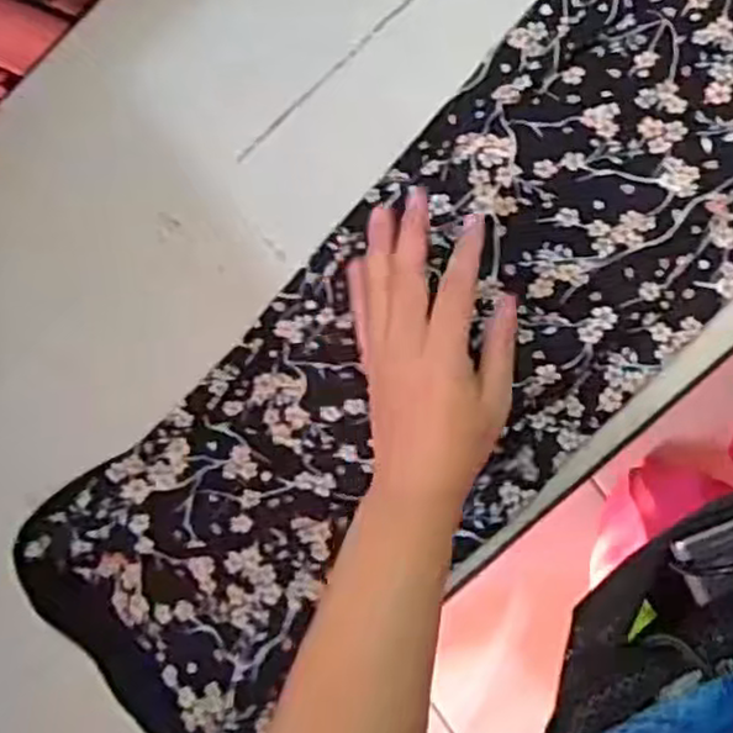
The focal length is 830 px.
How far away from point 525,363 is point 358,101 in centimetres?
20.1

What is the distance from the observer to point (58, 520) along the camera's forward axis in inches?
22.86

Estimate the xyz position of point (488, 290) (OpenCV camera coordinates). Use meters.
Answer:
(0.071, -0.044, 0.468)

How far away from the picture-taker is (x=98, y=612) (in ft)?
1.955

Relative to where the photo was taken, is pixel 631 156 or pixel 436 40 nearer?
pixel 631 156

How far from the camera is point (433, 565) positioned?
428 millimetres

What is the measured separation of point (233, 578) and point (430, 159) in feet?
0.925

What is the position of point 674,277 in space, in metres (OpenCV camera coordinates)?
(0.175, -0.050, 0.445)

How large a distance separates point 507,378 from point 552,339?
4.1cm

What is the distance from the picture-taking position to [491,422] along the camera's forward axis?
0.433 metres

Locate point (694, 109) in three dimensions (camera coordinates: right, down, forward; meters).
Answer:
(0.184, -0.145, 0.429)

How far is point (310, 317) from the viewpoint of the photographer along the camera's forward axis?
0.522 m

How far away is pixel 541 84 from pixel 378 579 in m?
0.280

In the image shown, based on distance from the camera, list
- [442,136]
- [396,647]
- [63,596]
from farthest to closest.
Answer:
[63,596] → [442,136] → [396,647]

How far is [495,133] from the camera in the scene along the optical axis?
1.533ft

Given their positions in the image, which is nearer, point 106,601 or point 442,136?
point 442,136

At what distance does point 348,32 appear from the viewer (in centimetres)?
51.6

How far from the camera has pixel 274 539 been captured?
0.539m

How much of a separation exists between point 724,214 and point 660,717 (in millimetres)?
272

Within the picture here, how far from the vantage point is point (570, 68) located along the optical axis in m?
0.448

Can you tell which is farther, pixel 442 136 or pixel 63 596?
pixel 63 596

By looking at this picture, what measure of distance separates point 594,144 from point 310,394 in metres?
0.224

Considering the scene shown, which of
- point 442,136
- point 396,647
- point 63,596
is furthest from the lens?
point 63,596
